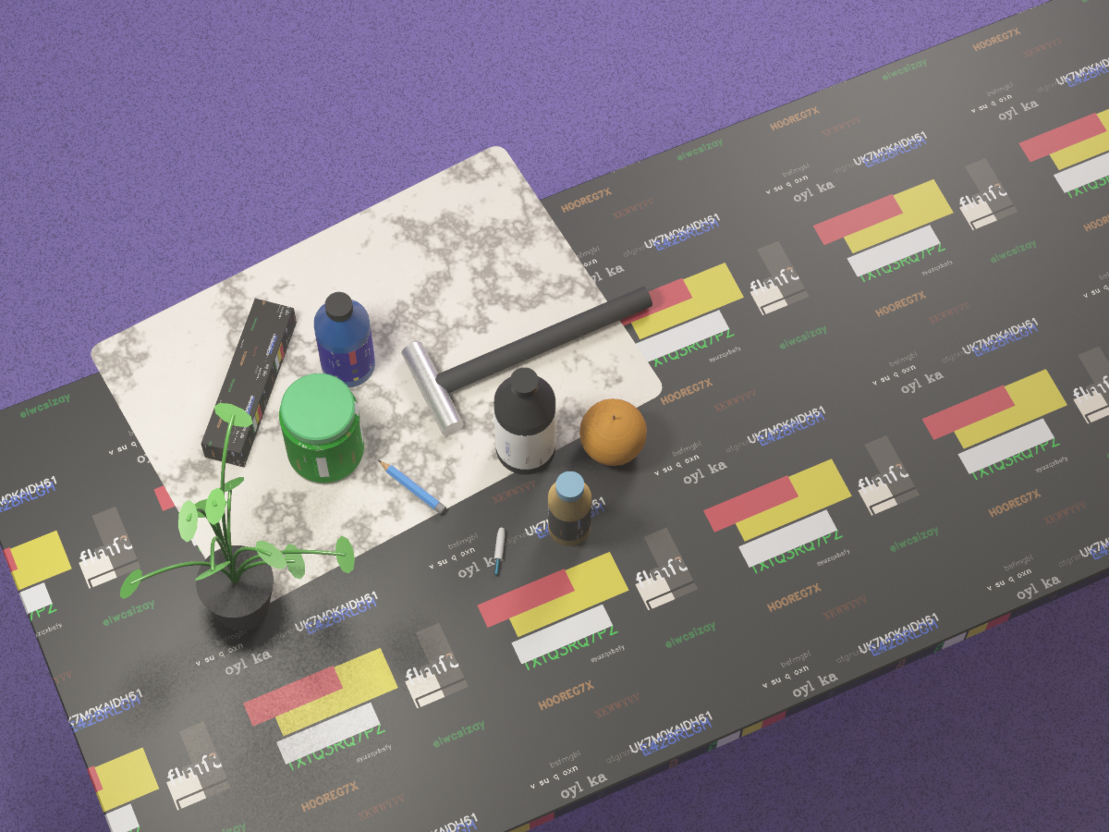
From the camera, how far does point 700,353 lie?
113.96 inches

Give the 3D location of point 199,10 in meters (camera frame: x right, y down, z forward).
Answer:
(-0.533, -0.608, 3.830)

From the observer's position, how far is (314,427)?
2.73 meters

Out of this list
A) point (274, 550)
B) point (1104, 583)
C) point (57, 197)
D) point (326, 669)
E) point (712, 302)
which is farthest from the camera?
point (57, 197)

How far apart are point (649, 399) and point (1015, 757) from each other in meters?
0.82

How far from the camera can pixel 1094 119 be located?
3.03m

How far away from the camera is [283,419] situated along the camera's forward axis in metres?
2.73

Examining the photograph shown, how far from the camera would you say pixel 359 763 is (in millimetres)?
2690

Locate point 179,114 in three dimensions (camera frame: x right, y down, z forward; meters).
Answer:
(-0.551, -0.444, 3.753)

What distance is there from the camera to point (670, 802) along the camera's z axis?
3.31 m

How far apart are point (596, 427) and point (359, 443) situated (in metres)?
0.26

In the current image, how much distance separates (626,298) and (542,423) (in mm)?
242

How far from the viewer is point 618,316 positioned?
2.89m

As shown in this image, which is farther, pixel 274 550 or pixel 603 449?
pixel 603 449

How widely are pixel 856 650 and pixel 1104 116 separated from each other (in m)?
0.75

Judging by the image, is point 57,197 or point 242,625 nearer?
point 242,625

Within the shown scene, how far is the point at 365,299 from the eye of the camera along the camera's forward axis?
2.92m

